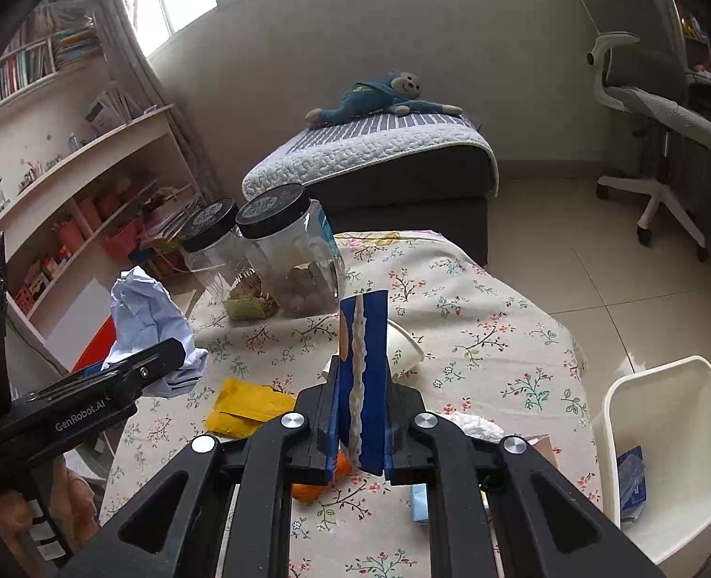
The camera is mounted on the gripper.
the spot at pixel x=201, y=116 depth (from camera) ... 101.9cm
the spot at pixel x=320, y=518 depth (from camera) ... 19.8cm
the spot at pixel x=403, y=47 depth (from camera) ... 77.6cm
the spot at pixel x=587, y=340 depth (from camera) ... 48.2cm
the spot at pixel x=602, y=241 depth (from camera) ... 66.4cm
the spot at pixel x=504, y=457 depth (from camera) ... 5.9cm
